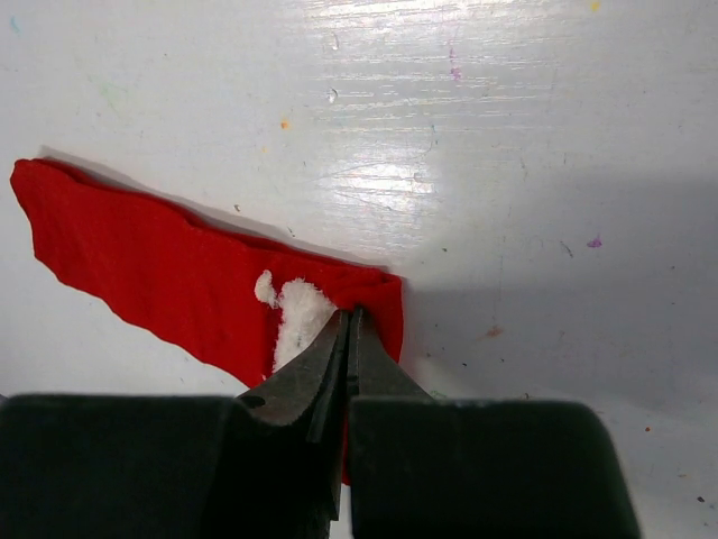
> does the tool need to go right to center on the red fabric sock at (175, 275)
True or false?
false
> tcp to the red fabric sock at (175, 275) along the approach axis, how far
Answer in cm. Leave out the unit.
4
